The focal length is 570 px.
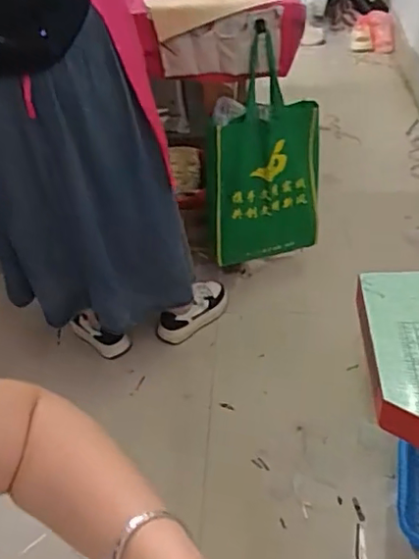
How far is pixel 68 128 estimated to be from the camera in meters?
1.03

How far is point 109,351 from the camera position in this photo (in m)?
1.59

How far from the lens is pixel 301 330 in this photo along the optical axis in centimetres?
153.4

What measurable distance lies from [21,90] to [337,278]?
1036mm

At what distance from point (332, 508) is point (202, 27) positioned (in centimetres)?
106.9

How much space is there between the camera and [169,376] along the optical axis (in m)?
1.52

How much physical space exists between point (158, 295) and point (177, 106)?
114.4 cm

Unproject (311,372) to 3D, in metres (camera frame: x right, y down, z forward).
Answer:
(0.256, 0.233, 1.435)

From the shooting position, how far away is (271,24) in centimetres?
129.3

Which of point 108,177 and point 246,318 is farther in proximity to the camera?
point 246,318

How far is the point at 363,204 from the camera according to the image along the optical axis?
2.03m

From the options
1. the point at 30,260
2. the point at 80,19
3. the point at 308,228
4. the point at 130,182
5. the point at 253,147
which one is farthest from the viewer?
the point at 308,228

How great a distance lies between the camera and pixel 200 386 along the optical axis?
1464 mm

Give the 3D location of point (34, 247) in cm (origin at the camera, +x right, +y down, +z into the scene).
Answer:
(-37.7, -6.9, 123.7)

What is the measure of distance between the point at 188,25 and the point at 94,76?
0.38m

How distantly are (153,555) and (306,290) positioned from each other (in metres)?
1.42

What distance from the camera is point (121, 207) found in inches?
44.38

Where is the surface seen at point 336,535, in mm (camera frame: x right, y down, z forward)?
(253, 513, 1132)

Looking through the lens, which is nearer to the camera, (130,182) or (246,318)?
(130,182)

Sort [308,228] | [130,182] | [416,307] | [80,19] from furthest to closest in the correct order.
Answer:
[308,228] → [130,182] → [80,19] → [416,307]

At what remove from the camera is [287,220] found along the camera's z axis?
1.55 m

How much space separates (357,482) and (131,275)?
650mm

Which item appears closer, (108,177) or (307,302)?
(108,177)
